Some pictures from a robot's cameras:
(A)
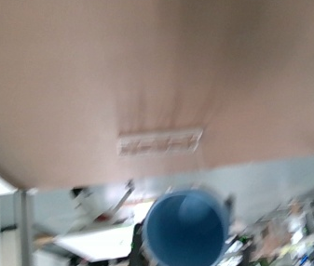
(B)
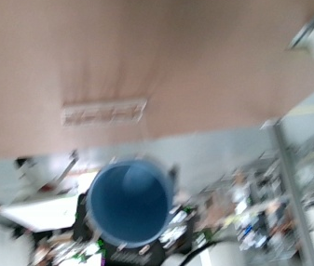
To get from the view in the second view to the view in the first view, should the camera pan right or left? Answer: left
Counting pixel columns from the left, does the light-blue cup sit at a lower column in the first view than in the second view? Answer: no
